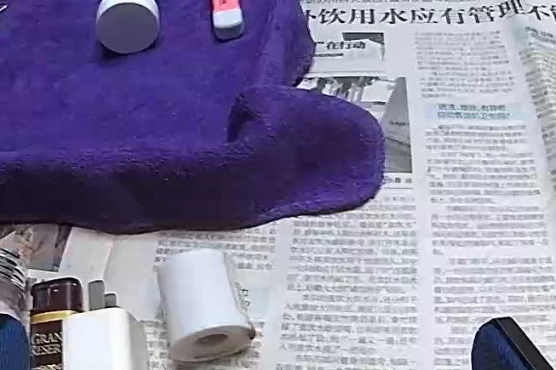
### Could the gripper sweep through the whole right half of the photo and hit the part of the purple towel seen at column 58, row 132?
No.

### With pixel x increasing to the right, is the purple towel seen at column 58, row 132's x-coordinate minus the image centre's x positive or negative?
Negative.

